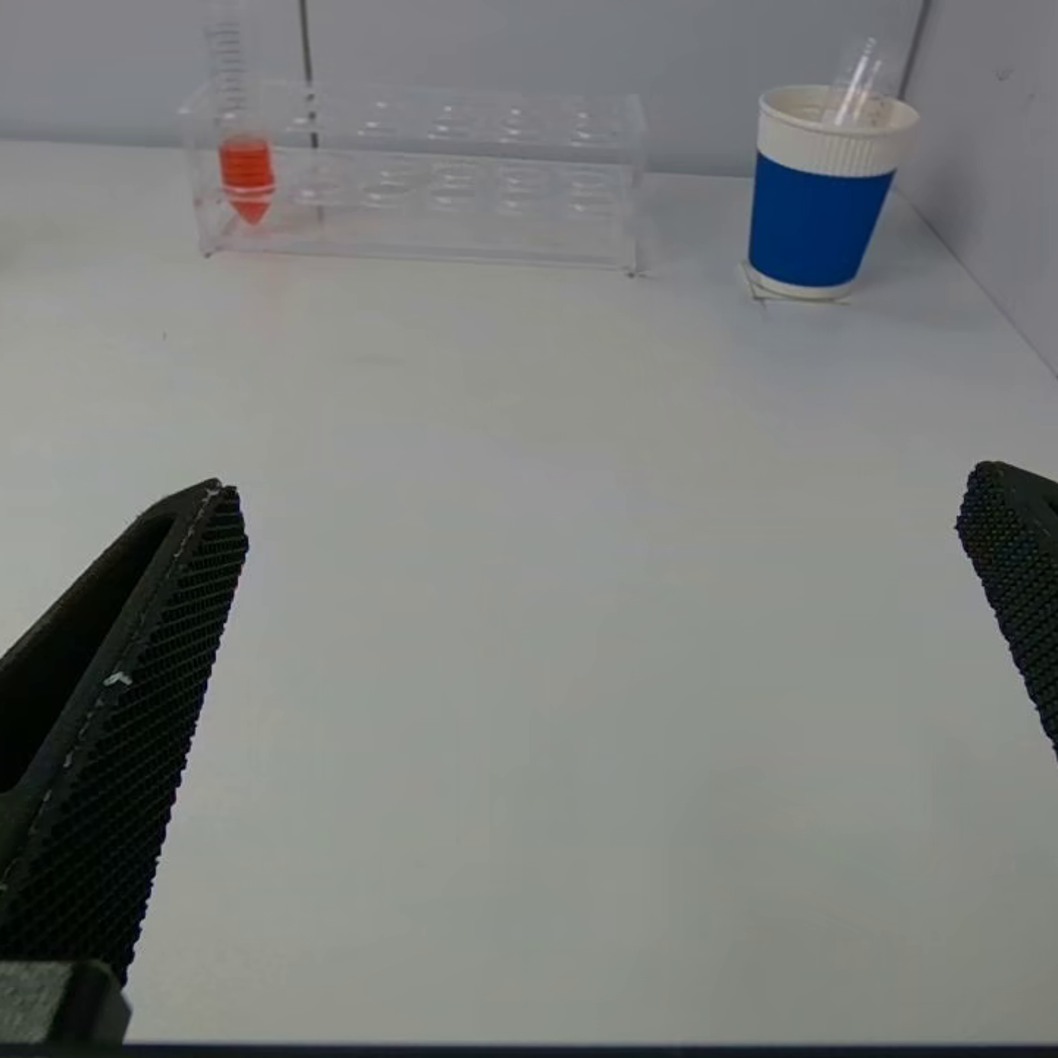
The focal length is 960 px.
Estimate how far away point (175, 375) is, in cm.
41.3
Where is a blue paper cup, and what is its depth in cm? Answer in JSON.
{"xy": [825, 166], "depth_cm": 45.4}
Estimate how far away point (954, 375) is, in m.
0.450
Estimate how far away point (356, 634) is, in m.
0.298
